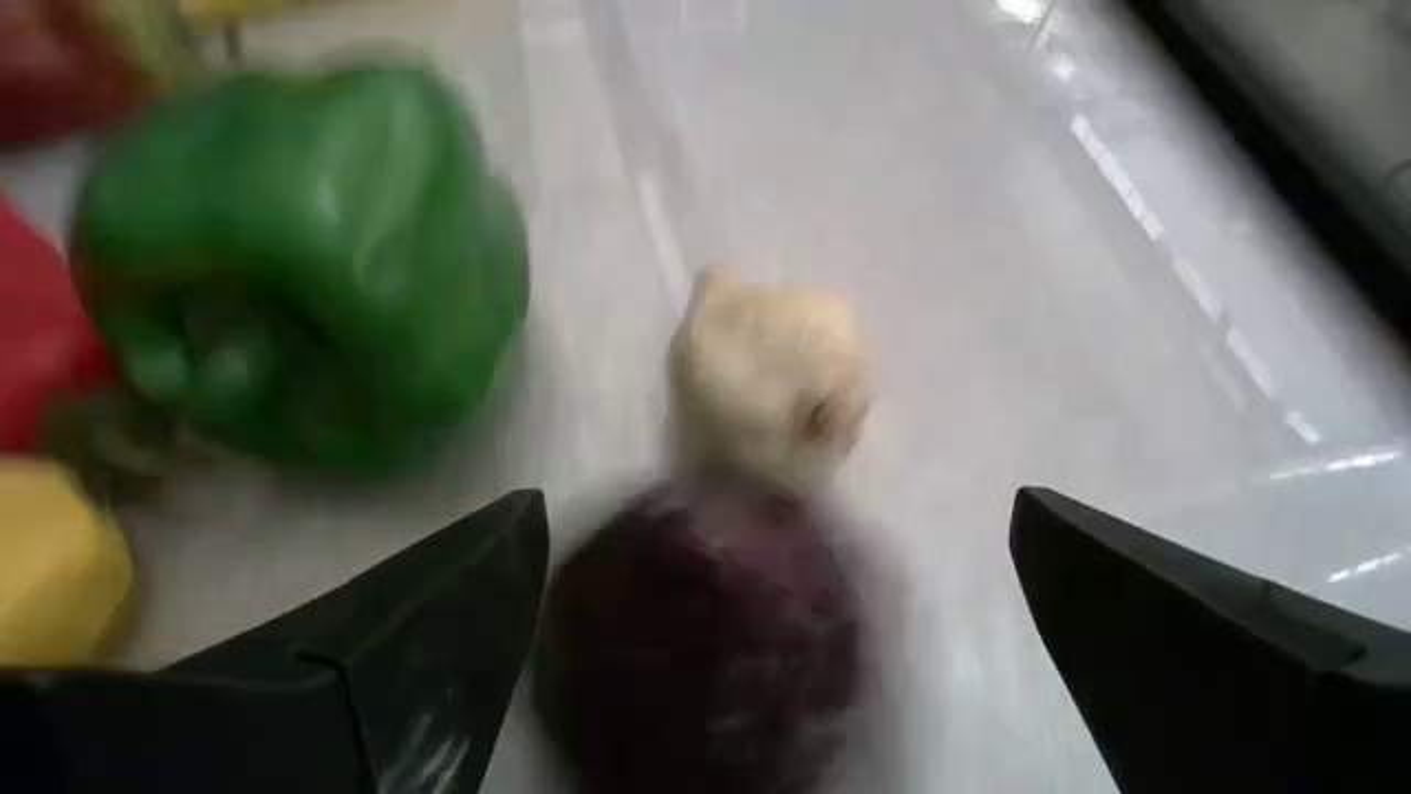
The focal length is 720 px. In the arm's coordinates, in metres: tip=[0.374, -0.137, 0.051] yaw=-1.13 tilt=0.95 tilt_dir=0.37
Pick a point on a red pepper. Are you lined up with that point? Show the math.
Red pepper: at (56, 365)
Going straight down, the gripper lands at: (774, 562)
Offset right in the picture ≈ -0.140 m
Offset up in the picture ≈ 0.040 m
Picture right, in the arm's axes = (cos(yaw), sin(yaw)) = (cos(-1.13), sin(-1.13)) = (0.427, -0.904)
Picture up, in the arm's axes = (-sin(yaw), cos(yaw)) = (0.904, 0.427)
Move = offset right × picture right + offset up × picture up = -0.140 × (0.427, -0.904) + 0.040 × (0.904, 0.427) = (-0.024, 0.144) m
New position = tip + move = (0.374, -0.137) + (-0.024, 0.144) = (0.350, 0.007) m
Distance to move = √((-0.024)² + 0.144²) = 0.146 m
Lined up (within 0.02 m)? 0.146 ≥ 0.02, so no
